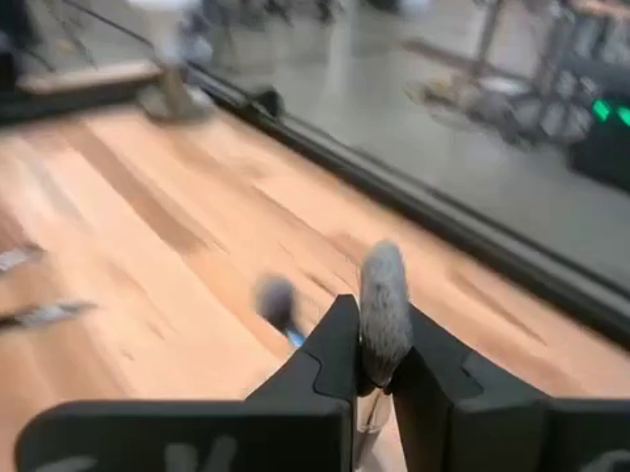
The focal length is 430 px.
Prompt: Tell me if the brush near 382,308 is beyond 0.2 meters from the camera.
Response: No

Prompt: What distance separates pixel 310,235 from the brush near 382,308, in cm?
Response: 35.8 centimeters

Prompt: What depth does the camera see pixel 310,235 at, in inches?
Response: 17.2 inches

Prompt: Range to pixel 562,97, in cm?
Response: 252.9 centimeters

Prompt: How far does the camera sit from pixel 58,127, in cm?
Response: 58.7 centimeters

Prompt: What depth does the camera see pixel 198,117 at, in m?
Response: 0.633 meters

